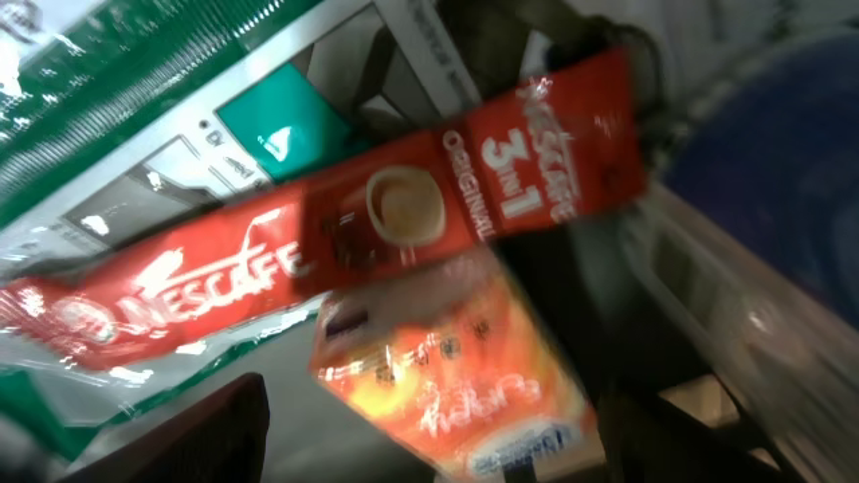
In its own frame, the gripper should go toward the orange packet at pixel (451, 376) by 0.5 cm right and 0.0 cm up.
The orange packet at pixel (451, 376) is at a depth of 10.0 cm.
